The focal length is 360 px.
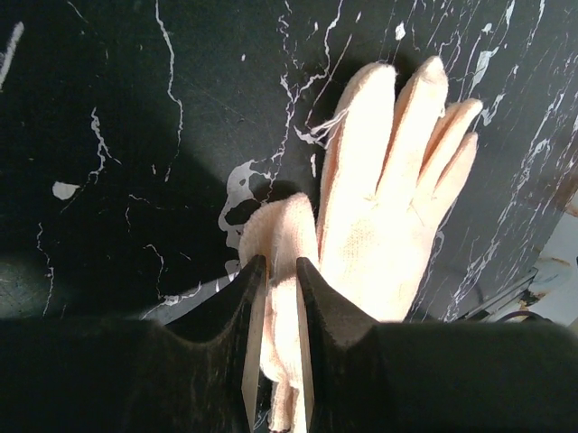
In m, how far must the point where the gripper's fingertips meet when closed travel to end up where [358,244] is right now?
0.042

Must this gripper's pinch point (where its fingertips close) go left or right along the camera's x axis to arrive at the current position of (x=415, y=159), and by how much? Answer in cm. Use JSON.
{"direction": "right", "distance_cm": 6.3}

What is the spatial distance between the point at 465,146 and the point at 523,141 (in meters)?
0.135

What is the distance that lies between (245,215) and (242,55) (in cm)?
5.7

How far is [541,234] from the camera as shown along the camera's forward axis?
1.593 ft

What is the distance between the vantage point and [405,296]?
22.0cm

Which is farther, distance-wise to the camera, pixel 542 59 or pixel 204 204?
pixel 542 59

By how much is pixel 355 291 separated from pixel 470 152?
0.340ft

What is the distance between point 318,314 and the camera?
85 millimetres

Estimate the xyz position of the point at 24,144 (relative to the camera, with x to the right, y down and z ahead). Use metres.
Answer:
(-0.062, -0.018, 0.084)

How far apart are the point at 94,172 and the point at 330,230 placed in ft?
0.316

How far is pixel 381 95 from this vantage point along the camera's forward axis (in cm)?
13.3

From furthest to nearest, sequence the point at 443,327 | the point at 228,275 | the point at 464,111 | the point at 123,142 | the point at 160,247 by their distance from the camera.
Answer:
the point at 464,111
the point at 228,275
the point at 160,247
the point at 123,142
the point at 443,327

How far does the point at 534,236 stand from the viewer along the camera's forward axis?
1.531 feet

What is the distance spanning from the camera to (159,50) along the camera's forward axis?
0.093 meters

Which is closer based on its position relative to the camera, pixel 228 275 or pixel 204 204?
pixel 204 204

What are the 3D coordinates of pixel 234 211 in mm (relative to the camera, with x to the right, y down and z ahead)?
(-18, -3, 133)

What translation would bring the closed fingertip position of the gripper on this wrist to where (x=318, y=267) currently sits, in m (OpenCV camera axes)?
(0.017, 0.003, 0.012)

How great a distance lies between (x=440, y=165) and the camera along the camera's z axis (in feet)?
0.604

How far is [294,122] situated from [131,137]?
0.059m

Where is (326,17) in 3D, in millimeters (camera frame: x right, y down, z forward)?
(15, -69, 119)

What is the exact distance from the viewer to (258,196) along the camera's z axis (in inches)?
5.42

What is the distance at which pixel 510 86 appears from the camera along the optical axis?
0.743ft

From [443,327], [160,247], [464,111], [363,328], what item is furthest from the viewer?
[464,111]

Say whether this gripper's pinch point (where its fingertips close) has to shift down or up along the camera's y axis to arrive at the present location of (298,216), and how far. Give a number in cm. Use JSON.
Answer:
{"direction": "up", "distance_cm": 2.0}

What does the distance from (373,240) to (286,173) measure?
61 mm

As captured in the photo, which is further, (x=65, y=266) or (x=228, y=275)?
(x=228, y=275)
